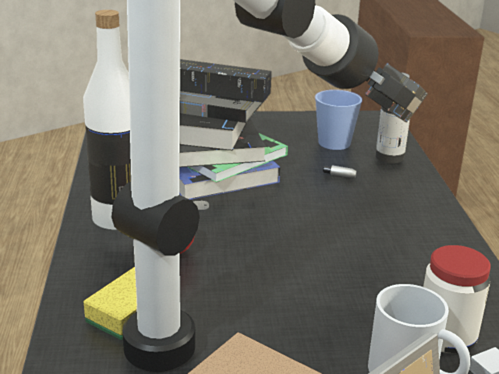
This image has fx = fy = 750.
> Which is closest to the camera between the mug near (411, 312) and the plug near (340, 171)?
mug
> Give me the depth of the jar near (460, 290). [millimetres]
809
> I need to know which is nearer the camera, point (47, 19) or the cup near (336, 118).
cup near (336, 118)
